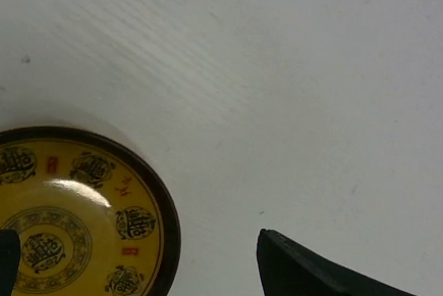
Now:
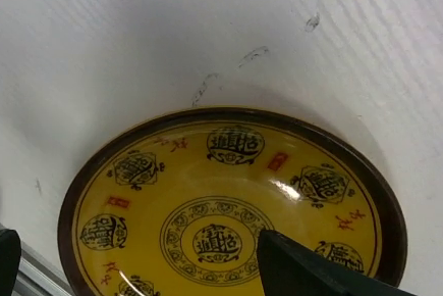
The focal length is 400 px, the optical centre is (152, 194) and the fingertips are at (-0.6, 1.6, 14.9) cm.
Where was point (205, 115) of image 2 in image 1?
out of view
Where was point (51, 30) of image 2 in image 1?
out of view
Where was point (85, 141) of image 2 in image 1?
out of view
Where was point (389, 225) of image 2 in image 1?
[148, 178]
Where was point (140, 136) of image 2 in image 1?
out of view
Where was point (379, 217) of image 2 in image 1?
[139, 176]
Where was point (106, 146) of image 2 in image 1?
out of view
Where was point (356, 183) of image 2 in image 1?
[111, 157]
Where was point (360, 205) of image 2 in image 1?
[123, 172]
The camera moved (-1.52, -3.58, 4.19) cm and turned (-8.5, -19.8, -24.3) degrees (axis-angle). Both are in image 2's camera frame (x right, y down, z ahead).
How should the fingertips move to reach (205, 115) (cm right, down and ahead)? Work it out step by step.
Same point in image 1: out of view, so can't triangulate
Estimated depth: about 14.3 cm
Right of the camera = (x - centre x) * depth / focal length = (205 - 152) * 14.3 / 400 = 1.9 cm
Down from the camera = (y - centre y) * depth / focal length = (115 - 194) * 14.3 / 400 = -2.8 cm
From the fingertips = (right, down, depth) - fingertips = (1.9, -2.8, 14.3) - (-0.6, 1.6, 14.9) = (2.5, -4.4, -0.6) cm
Between the fingers? no
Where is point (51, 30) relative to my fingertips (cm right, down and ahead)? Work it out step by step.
Same point in image 1: out of view, so can't triangulate
Estimated depth: about 15.0 cm
Right of the camera = (x - centre x) * depth / focal length = (51 - 152) * 15.0 / 400 = -3.8 cm
Down from the camera = (y - centre y) * depth / focal length = (30 - 194) * 15.0 / 400 = -6.2 cm
From the fingertips = (right, down, depth) - fingertips = (-3.8, -6.2, 15.0) - (-0.6, 1.6, 14.9) = (-3.2, -7.8, 0.1) cm
Between the fingers? no
